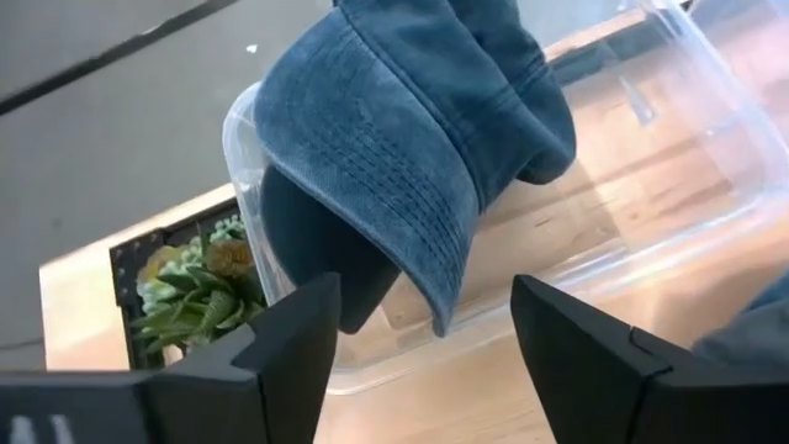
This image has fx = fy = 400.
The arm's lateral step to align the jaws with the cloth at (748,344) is twenty centimetres right.
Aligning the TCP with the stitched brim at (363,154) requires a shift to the left.
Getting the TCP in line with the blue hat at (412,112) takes zero centimetres left and four centimetres up.
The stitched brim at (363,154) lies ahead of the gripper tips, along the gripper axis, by seven centimetres.
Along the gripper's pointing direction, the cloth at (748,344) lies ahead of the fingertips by ten centimetres.
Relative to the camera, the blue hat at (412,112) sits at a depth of seventeen centimetres.
